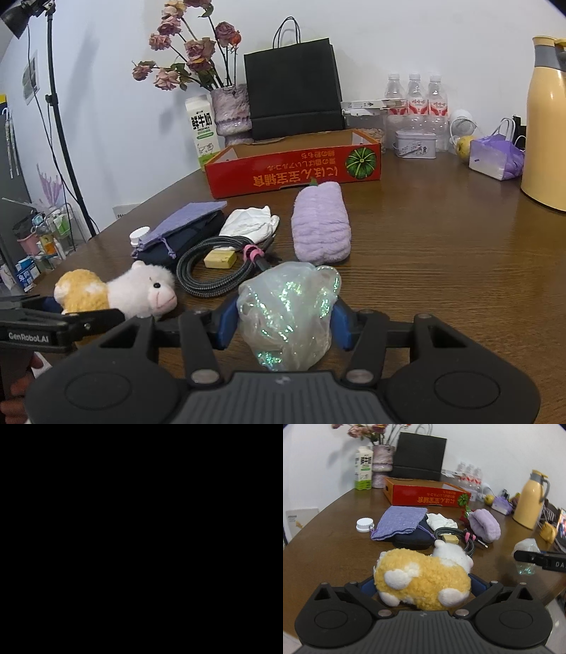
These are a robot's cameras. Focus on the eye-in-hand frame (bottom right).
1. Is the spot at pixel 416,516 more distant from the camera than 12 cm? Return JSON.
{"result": true}
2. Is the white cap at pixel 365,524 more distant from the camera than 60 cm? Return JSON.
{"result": false}
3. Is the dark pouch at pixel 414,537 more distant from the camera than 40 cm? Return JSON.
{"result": false}
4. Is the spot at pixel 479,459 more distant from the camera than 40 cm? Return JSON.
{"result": true}
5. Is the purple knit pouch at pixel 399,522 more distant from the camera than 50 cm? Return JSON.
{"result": false}
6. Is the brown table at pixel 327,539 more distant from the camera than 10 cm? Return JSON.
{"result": true}
